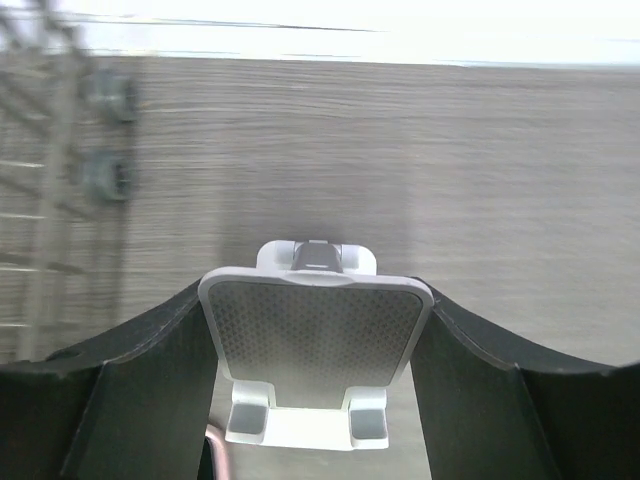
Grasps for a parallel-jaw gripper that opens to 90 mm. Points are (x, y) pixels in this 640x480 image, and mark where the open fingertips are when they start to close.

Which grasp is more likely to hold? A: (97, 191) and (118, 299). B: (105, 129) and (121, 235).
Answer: B

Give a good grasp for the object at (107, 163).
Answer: [[80, 180], [145, 182]]

